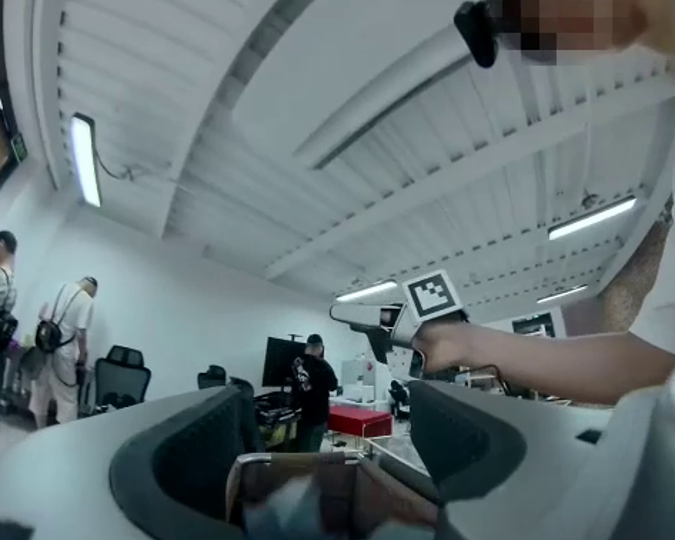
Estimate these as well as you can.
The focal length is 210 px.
Camera distance of point column 146, row 279? Tell me briefly. -> It's roughly 2.3 m from the lens.
what is distance of point column 327, row 245 to the camera
Tell me briefly. -> Somewhere near 2.7 m.
How far is it from point column 286, row 385 over to point column 373, row 220? Tell me briefly. -> 2.6 m
Depth-wise, point column 515, row 259 or point column 373, row 220: which comes first? Tell me briefly. -> Point column 373, row 220 is the nearer one.
In terms of distance to the camera, which is greater: point column 244, row 289 or point column 286, row 385? Tell me briefly. -> Point column 244, row 289, by depth.
Any idea how far point column 161, row 280 is from point column 327, row 245? Tell me briefly. -> About 2.3 m, straight-line.
Depth estimate for point column 161, row 280, please. Tell me briefly. -> It's roughly 2.5 m from the lens.
